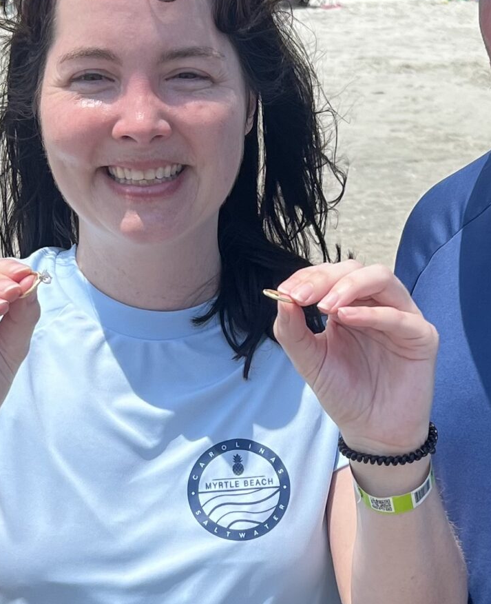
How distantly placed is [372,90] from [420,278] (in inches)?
486

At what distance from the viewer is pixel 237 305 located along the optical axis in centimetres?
217

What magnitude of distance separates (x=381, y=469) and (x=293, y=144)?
892 mm

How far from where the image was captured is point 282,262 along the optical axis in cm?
231

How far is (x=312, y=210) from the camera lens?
2.54 metres

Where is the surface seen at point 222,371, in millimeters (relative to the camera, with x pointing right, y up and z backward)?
(-38, -121, -2086)

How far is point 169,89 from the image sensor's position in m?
2.03

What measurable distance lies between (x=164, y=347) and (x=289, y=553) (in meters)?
0.42

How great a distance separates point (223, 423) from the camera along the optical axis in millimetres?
2022

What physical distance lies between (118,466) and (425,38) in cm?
1760

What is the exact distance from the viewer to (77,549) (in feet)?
6.41

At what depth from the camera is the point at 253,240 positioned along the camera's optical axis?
2.36m

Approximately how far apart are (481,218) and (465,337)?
26 cm

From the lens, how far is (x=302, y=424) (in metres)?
2.04

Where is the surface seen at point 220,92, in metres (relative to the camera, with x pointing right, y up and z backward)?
(-0.04, 0.36, -2.07)

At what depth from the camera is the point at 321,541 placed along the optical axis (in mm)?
2011

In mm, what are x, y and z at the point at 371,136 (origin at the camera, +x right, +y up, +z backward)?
(1251, 1649, -11735)

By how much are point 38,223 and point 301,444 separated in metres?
0.84
